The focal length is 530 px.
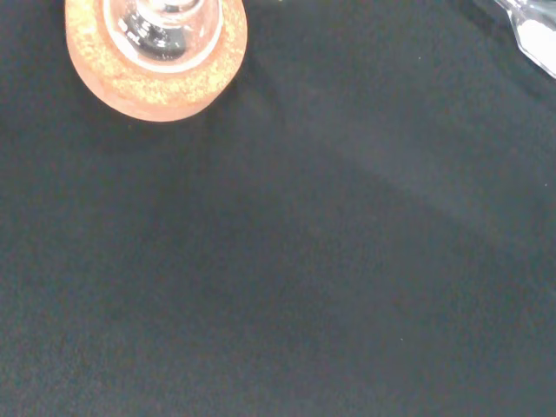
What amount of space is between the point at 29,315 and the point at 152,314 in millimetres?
52

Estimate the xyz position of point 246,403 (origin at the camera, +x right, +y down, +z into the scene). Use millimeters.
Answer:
(-17, 96, 263)

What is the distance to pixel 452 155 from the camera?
0.321m

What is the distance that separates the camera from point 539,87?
0.351m

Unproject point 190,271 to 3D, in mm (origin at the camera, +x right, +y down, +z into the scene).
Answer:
(-44, 30, 258)

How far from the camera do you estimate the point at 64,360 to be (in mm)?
234

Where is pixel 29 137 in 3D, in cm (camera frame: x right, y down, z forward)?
(-11.0, -3.2, 23.5)

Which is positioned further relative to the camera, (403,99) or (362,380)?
(403,99)

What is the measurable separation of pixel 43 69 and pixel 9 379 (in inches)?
5.34

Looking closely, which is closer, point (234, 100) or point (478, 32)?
point (234, 100)

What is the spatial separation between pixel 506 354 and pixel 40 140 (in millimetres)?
285

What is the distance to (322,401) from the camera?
0.913 ft

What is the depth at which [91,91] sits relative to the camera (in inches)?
9.69

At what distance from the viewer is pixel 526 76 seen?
1.140 ft

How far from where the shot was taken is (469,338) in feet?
1.039

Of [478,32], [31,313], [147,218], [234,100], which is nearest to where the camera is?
[31,313]

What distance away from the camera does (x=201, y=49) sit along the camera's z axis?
233 mm

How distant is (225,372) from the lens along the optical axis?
26.0 centimetres

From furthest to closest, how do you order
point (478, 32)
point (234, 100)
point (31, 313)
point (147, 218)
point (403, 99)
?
1. point (478, 32)
2. point (403, 99)
3. point (234, 100)
4. point (147, 218)
5. point (31, 313)

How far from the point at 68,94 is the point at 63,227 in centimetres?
6.0

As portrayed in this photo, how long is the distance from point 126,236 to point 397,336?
0.157 metres

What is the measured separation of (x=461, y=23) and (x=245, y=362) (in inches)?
9.46
